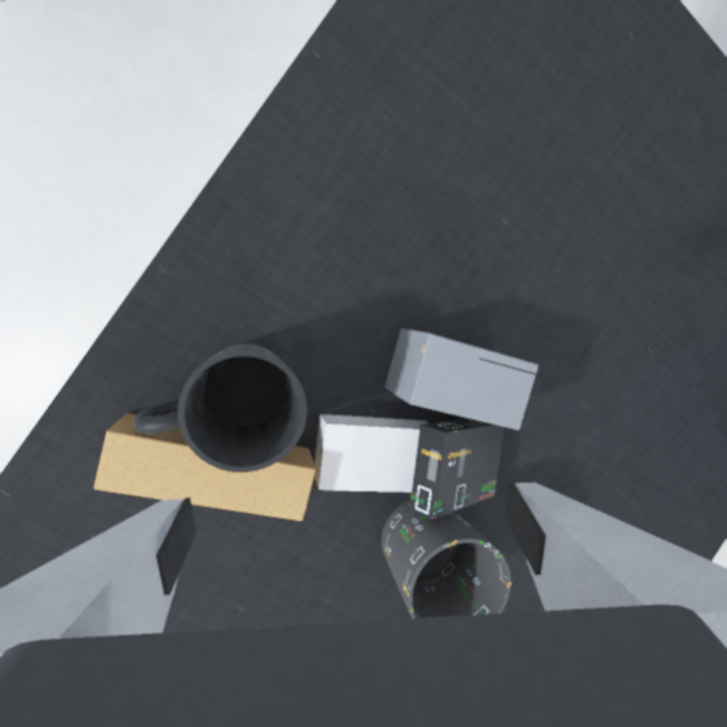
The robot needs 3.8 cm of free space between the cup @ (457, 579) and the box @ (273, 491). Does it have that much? Yes.
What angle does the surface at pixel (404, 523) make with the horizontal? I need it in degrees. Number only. 87
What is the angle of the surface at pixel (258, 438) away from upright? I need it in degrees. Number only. 3
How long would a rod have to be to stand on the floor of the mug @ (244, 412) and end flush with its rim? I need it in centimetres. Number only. 8.1
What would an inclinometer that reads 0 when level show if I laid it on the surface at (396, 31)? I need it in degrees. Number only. 0
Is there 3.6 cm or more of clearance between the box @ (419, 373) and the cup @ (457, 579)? Yes.
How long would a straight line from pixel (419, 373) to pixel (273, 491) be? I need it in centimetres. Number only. 12.6
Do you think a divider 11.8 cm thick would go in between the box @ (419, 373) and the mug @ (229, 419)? No.
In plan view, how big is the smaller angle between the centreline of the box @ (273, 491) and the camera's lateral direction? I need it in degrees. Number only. 15
